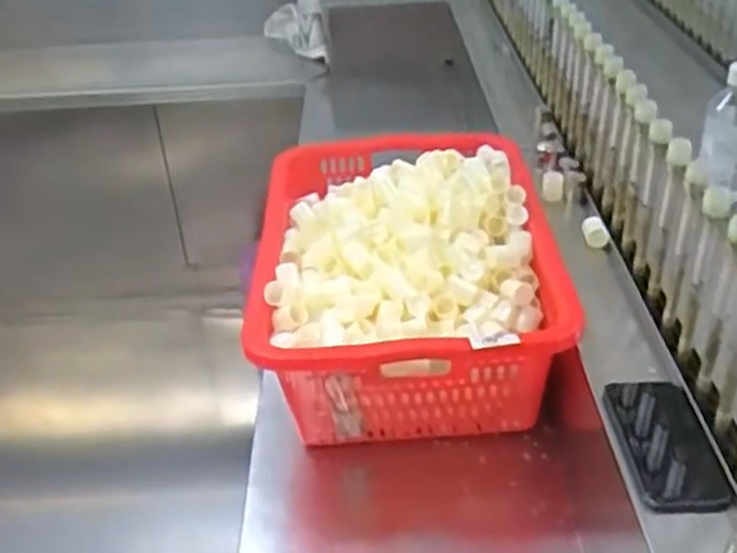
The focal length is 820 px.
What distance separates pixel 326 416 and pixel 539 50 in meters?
0.79

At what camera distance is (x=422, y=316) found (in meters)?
0.91

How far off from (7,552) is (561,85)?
2042 mm

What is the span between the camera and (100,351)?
6.968 feet

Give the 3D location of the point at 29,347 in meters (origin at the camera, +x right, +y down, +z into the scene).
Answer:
(-0.887, 0.187, 2.211)

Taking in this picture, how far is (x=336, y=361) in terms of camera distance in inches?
32.46

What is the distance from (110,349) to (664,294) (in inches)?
63.44

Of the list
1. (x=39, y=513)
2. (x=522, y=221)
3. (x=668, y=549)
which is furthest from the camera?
(x=39, y=513)

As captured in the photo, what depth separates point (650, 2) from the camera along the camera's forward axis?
5.979ft

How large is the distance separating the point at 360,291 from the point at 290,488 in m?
0.23

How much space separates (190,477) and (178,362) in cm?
43.0

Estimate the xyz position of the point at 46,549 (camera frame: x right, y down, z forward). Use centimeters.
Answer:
(-91.8, 78.2, 239.5)

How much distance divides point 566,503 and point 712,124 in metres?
0.51

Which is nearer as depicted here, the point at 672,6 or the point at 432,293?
the point at 432,293

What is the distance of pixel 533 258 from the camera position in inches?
38.04

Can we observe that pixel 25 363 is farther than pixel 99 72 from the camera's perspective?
Yes

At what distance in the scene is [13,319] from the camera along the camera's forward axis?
2175 millimetres

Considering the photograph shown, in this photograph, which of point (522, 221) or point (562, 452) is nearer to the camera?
point (562, 452)

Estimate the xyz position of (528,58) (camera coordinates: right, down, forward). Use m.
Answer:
(0.284, -0.387, 1.455)

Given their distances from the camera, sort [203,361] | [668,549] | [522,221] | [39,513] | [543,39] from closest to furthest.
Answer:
[668,549] → [522,221] → [543,39] → [203,361] → [39,513]

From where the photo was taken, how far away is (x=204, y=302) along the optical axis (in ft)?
7.65

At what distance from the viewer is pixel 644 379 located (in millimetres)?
889

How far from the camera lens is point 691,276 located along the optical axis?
0.76 metres
